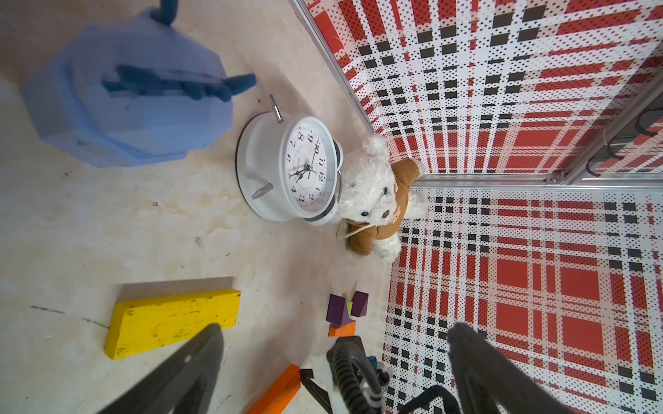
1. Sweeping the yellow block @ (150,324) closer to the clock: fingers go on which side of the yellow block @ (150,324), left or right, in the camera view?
left
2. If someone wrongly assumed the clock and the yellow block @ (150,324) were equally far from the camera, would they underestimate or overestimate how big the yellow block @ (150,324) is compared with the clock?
overestimate
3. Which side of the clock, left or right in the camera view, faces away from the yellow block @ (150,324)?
right
